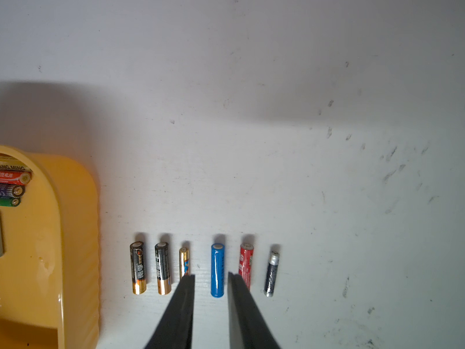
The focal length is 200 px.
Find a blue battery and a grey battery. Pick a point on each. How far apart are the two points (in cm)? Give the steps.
Blue battery: pixel (217, 256), depth ≈ 19.2 cm
Grey battery: pixel (275, 256), depth ≈ 19.2 cm
Gap across the image ≈ 5.7 cm
Depth gap = 19.2 - 19.2 = 0.0 cm
Distance = sqrt(gap across the image^2 + depth gap^2) = sqrt(5.7^2 + 0.0^2) = 5.7 cm
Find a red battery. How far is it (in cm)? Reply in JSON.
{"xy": [246, 253], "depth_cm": 18.8}
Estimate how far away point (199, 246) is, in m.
0.204
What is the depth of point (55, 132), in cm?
20.5
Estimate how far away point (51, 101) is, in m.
0.202
